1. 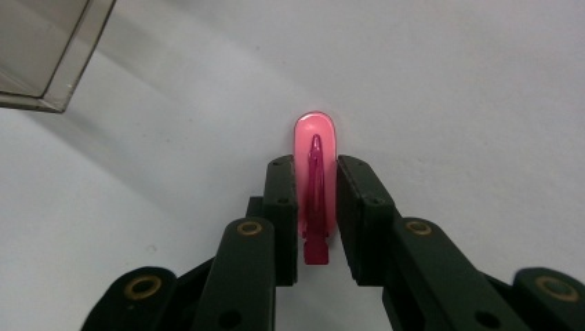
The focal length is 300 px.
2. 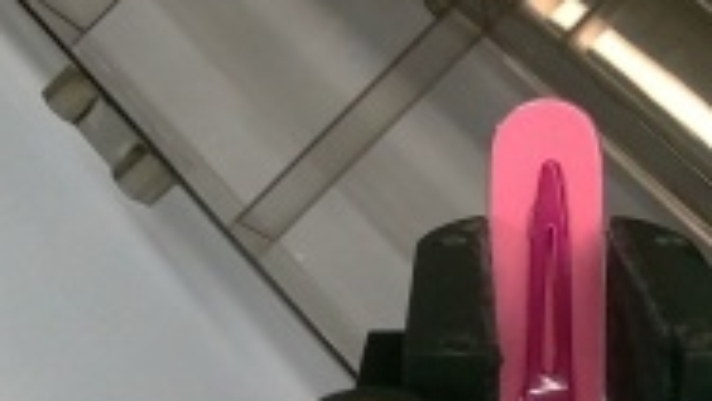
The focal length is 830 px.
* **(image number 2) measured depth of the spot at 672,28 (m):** 0.20
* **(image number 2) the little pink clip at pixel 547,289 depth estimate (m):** 0.09
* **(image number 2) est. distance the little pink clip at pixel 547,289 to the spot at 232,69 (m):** 0.15
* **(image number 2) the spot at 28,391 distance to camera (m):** 0.21
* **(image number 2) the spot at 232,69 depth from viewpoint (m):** 0.23
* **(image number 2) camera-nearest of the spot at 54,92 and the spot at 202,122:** spot at 54,92
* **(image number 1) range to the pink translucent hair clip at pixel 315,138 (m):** 0.09
